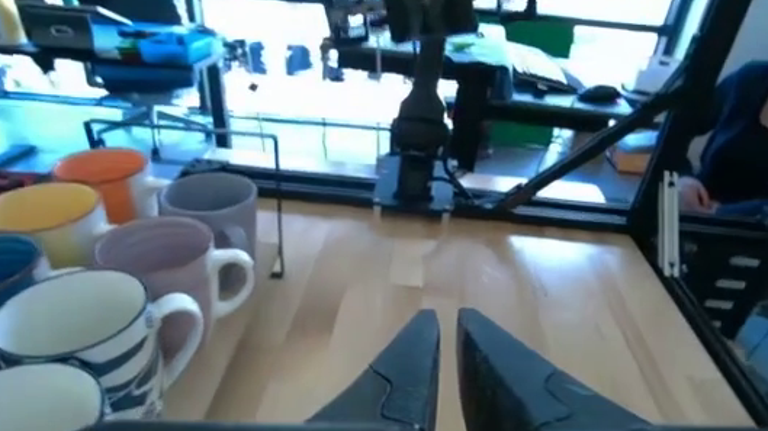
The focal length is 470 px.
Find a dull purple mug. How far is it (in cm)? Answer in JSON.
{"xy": [158, 248], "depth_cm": 40.2}
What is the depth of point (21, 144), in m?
2.700
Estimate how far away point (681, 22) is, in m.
3.057
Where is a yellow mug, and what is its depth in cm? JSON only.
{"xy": [50, 211], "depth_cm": 41.8}
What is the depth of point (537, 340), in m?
0.525
